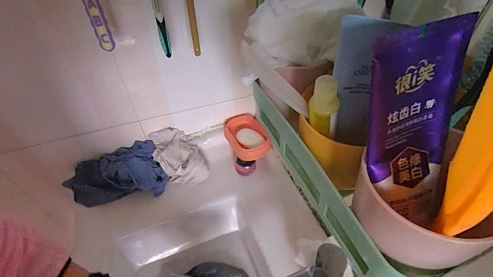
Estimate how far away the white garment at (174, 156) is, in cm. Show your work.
Edges: (160, 129), (197, 183)
Physical span ≈ 15.7 cm
Span in pixels = √((197 - 160)² + (183 - 129)²) = 65 px
Focal length ≈ 270 px
Depth = focal length · physical span / span in pixels = 270 · 15.7 / 65 = 65.2 cm
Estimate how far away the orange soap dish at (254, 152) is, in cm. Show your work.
Edges: (234, 116), (258, 159)
Physical span ≈ 12.2 cm
Span in pixels = √((258 - 234)² + (159 - 116)²) = 49 px
Depth = focal length · physical span / span in pixels = 270 · 12.2 / 49 = 67.2 cm
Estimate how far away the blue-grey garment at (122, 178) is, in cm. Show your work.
Edges: (62, 184), (155, 148)
Physical span ≈ 23.3 cm
Span in pixels = √((155 - 62)² + (184 - 148)²) = 100 px
Depth = focal length · physical span / span in pixels = 270 · 23.3 / 100 = 62.9 cm
